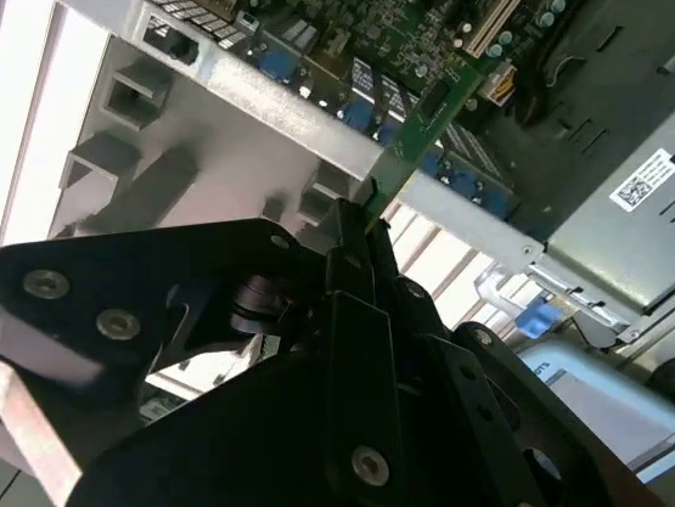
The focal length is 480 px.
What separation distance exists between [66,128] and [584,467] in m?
0.400

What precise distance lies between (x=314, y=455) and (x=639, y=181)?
19.0 centimetres

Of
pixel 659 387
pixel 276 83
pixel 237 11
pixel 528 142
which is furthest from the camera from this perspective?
pixel 659 387

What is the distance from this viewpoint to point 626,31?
0.241 m

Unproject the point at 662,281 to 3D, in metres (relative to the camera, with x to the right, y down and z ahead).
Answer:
(0.148, 0.013, 0.221)

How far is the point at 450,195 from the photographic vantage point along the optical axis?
19.9 centimetres

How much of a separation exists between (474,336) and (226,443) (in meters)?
0.075

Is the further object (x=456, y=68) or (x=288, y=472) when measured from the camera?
(x=456, y=68)

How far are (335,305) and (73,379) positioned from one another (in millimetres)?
48

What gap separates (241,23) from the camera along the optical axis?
28.1 cm

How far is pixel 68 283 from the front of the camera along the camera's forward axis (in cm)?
7.5

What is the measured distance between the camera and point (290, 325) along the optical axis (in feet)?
0.378

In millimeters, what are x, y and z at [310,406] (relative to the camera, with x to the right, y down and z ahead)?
(-4, 25, 78)

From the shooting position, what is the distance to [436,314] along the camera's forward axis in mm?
124

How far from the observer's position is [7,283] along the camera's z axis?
70 mm

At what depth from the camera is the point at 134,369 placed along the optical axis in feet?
0.228

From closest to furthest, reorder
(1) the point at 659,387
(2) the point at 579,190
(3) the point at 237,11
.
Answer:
(2) the point at 579,190 → (3) the point at 237,11 → (1) the point at 659,387

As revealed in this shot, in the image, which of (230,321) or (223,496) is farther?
(230,321)

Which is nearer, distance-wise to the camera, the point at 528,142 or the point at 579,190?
the point at 579,190

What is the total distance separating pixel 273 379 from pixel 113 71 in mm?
293

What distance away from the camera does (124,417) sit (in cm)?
7.1

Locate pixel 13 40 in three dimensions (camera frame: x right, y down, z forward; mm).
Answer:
(-230, -152, 334)

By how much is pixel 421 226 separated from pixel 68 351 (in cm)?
35.1
